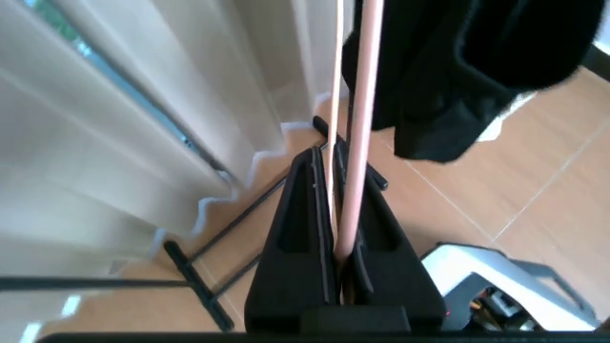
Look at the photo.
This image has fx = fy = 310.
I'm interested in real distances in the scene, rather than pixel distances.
Euclidean distance the spot at [197, 302] to the spot at [52, 238] - 53.6 cm
the spot at [21, 39] z-depth - 43.6 cm
the spot at [421, 228] to the spot at [21, 39] dist - 114.7 cm
distant one of the spot at [401, 169], the spot at [52, 238] - the spot at [401, 169]
the spot at [216, 274] depth (from camera) - 115.0 cm
the spot at [421, 228] distance to camera - 112.8 cm
depth at the spot at [50, 246] - 78.8 cm
the spot at [216, 274] / the spot at [401, 169] distance - 80.5 cm
